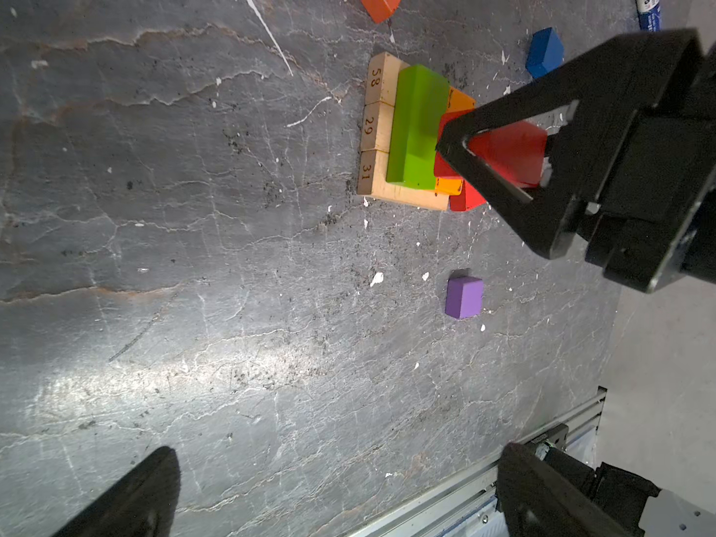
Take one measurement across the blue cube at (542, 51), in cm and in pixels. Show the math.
Physical size: about 3.4 cm
Opposite edges: (526, 61), (561, 41)
Size in pixels = sqrt((561 - 526)^2 + (61 - 41)^2) = 40 px
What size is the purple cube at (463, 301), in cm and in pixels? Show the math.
Physical size: about 3.3 cm
Opposite edges: (462, 317), (466, 276)
Size in pixels = sqrt((466 - 462)^2 + (317 - 276)^2) = 41 px
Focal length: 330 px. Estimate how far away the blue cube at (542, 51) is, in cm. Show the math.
Depth = focal length * physical size / size in pixels = 330 * 3.4 / 40 = 28.1 cm
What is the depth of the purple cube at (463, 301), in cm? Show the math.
Depth = focal length * physical size / size in pixels = 330 * 3.3 / 41 = 26.6 cm
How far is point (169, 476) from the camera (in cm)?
9.2
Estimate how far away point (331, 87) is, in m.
0.185
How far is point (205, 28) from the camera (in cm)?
14.4
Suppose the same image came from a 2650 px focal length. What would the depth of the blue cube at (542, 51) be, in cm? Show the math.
Depth = focal length * physical size / size in pixels = 2650 * 3.4 / 40 = 225.2 cm
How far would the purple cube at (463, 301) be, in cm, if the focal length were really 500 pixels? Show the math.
Depth = focal length * physical size / size in pixels = 500 * 3.3 / 41 = 40.2 cm
